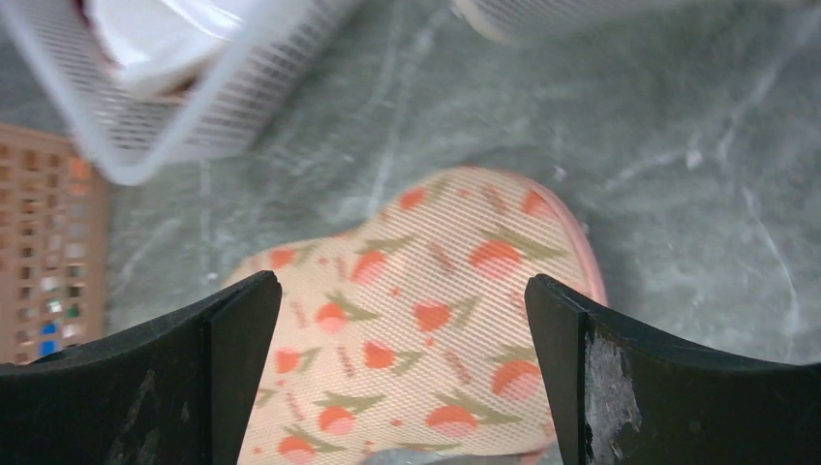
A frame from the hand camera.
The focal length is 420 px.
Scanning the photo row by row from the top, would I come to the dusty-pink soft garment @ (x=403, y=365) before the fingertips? no
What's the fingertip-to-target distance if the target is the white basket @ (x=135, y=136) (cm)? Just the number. 29.2
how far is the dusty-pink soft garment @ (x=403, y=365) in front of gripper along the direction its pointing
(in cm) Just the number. 2.2
